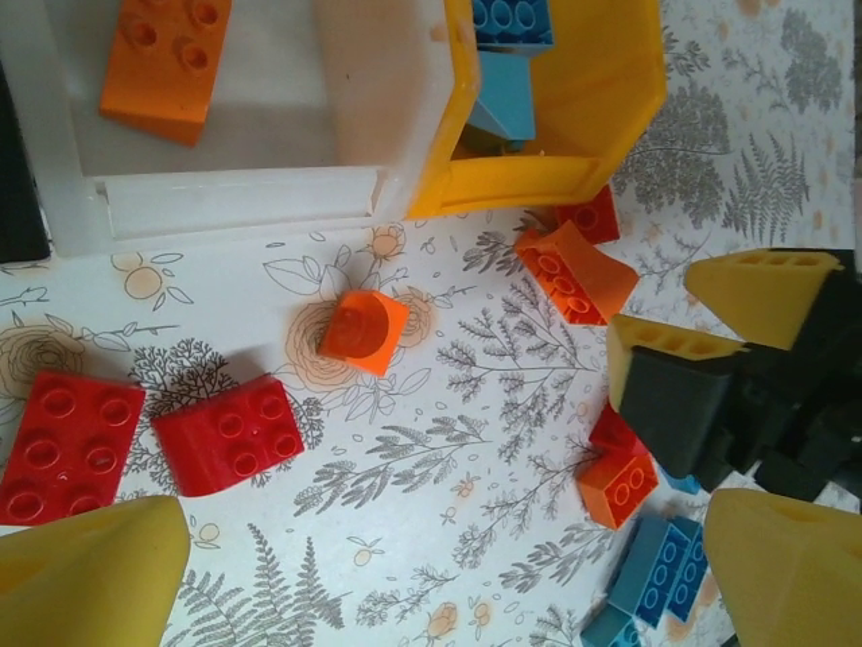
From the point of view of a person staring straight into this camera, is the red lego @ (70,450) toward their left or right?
right

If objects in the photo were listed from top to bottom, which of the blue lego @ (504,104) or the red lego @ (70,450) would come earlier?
the blue lego

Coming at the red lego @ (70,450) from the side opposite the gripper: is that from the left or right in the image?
left

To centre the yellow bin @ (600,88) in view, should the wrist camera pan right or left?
right

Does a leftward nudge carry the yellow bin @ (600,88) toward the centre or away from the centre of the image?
toward the centre

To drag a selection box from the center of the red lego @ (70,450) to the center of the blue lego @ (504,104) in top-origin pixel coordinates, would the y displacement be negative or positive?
negative

